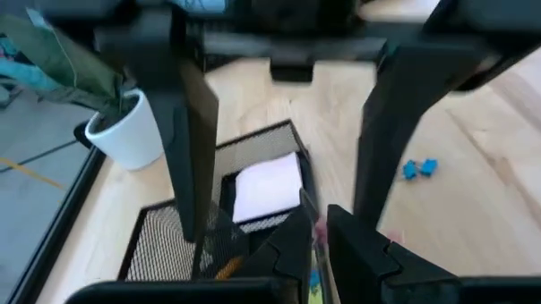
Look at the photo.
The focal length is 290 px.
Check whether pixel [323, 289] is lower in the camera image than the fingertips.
Yes.

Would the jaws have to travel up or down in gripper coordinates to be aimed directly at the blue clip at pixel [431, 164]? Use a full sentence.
To aim directly at the blue clip at pixel [431, 164], the end effector must shift, in its own frame, down.

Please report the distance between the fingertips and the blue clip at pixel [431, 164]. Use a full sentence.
Measured at the fingertips, my distance to the blue clip at pixel [431, 164] is 18.1cm.

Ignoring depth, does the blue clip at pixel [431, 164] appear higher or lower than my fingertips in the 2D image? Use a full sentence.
In the 2D image, the blue clip at pixel [431, 164] appears higher than the fingertips.

